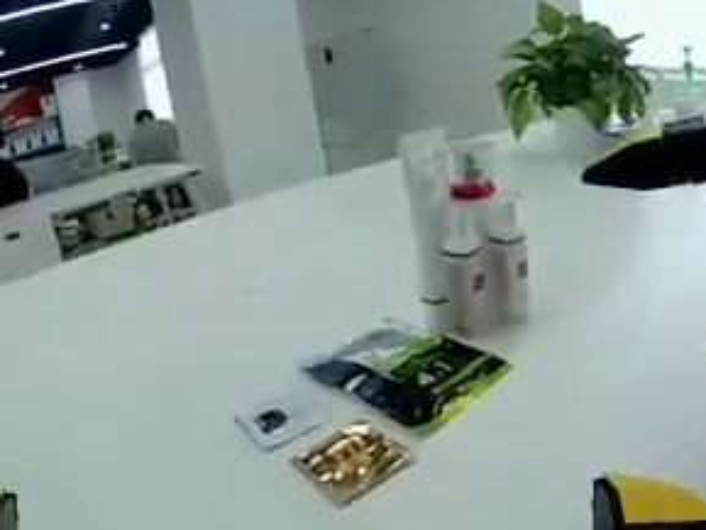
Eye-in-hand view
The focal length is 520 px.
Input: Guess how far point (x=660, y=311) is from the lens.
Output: 43.3 centimeters
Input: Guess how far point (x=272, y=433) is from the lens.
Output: 37.3 centimeters
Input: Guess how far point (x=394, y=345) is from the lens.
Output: 46.7 centimeters
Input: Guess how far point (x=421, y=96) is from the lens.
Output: 313.2 centimeters
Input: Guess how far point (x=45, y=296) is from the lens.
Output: 79.6 centimeters
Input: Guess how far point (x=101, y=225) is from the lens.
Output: 413.5 centimeters
